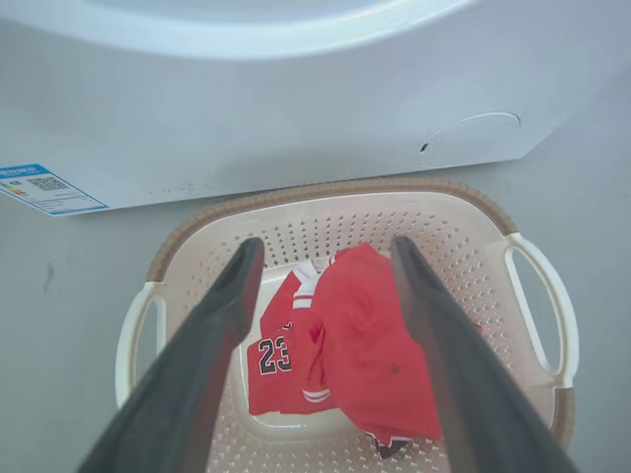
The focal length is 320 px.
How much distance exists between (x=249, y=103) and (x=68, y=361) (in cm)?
36.5

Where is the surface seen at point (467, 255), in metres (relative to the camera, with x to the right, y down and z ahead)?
(0.149, 0.019, 0.312)

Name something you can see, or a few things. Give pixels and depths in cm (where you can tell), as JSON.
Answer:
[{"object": "blue label", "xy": [37, 188], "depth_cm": 33.8}, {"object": "jersey", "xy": [282, 357], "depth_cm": 32.4}, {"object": "clothes", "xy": [361, 342], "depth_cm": 28.6}, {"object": "basket", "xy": [336, 188]}]

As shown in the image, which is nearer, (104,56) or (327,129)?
(104,56)

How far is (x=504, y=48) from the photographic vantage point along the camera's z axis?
22.6 cm

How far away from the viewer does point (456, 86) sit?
261 millimetres

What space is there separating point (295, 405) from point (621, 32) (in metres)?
0.421

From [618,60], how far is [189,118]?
36.3 centimetres

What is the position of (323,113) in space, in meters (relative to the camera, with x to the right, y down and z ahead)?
(0.007, -0.105, 0.277)

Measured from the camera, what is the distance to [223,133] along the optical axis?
289 millimetres

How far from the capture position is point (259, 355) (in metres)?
0.334

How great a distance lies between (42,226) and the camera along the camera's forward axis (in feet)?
1.412

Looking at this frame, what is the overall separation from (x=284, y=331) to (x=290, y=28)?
0.263 meters

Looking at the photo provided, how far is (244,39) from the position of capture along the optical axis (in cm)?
21.2

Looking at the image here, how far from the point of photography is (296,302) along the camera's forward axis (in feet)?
1.069

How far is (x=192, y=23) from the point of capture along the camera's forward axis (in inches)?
8.06

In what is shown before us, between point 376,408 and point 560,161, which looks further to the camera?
point 560,161
